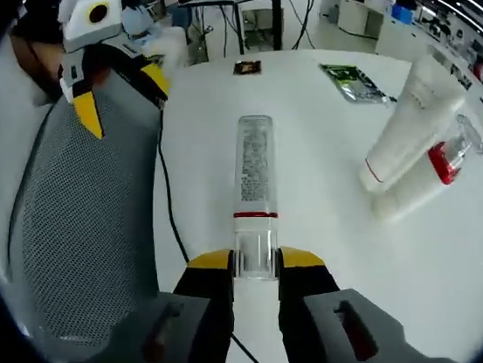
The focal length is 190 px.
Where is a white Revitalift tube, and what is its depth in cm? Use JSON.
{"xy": [256, 213], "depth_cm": 11.0}
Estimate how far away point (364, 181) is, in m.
0.22
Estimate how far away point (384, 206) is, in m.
0.18
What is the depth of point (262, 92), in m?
0.33
